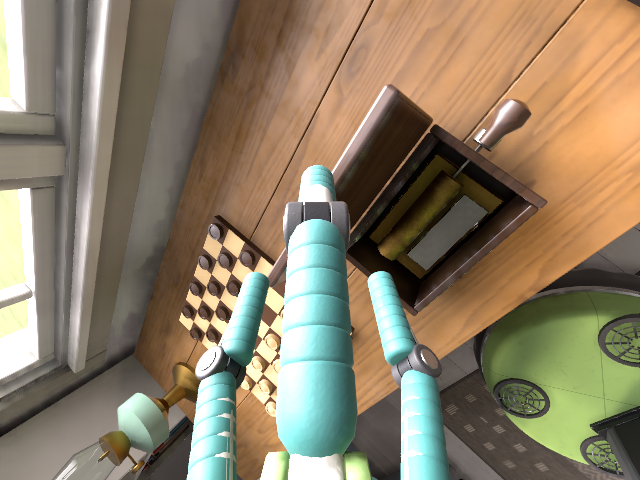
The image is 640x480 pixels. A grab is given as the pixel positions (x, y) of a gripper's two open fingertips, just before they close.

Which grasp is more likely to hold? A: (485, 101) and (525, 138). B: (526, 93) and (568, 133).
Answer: A

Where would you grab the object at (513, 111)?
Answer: [[476, 112], [523, 141]]

